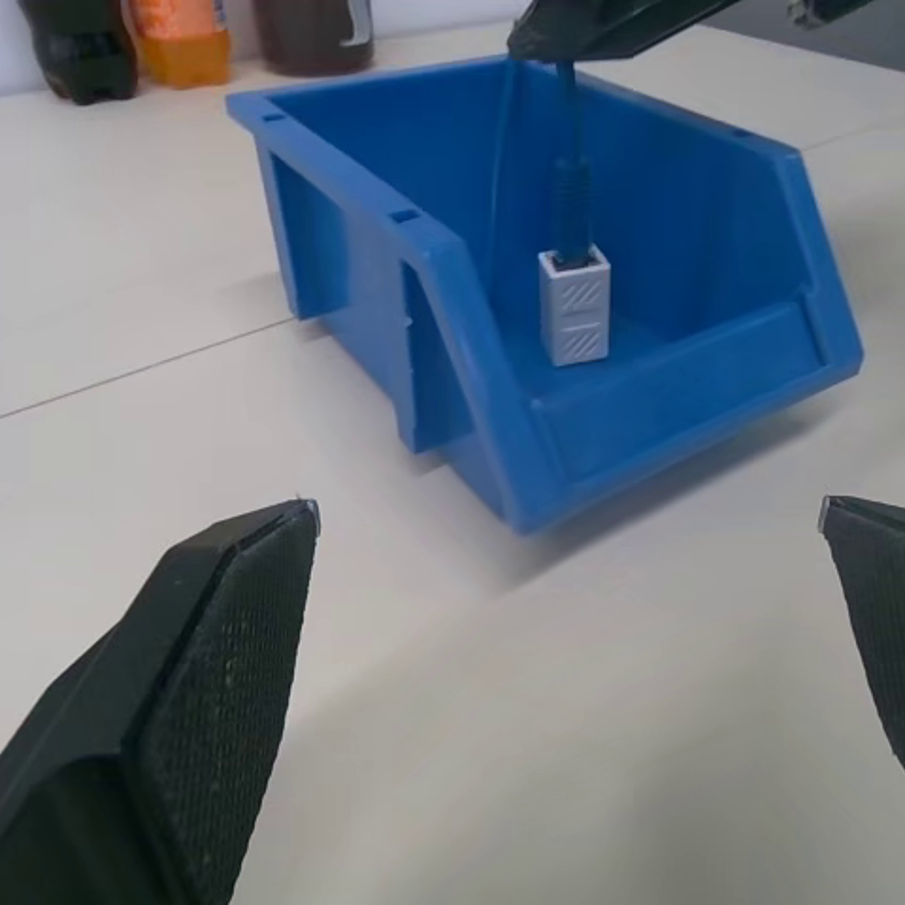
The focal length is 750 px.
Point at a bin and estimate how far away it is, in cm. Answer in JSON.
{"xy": [662, 425], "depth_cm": 20.1}
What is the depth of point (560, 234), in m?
0.263
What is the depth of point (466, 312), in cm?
17.8
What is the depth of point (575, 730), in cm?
17.2
